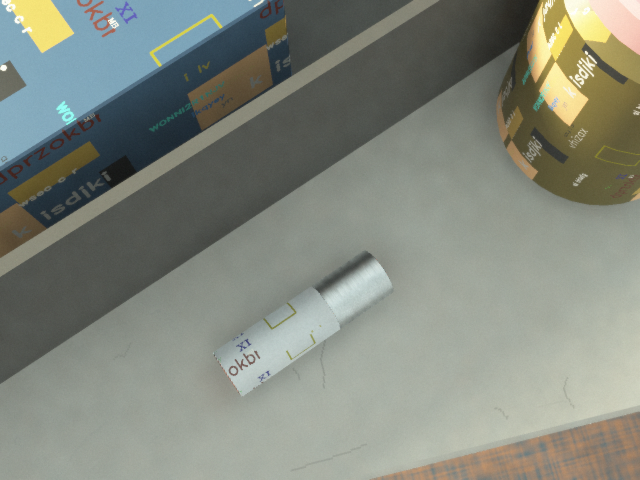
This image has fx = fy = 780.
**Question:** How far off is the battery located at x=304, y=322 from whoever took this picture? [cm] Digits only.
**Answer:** 26.4

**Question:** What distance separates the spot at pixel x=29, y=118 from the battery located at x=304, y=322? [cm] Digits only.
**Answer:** 10.9

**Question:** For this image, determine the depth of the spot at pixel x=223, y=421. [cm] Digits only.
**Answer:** 27.2

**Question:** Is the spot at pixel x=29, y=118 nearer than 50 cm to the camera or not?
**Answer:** yes

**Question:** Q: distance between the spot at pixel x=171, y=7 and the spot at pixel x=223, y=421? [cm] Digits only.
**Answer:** 14.0

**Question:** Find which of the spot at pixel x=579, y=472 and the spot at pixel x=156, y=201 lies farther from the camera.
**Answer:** spot at pixel x=579, y=472

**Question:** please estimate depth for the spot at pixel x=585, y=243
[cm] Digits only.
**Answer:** 29.3

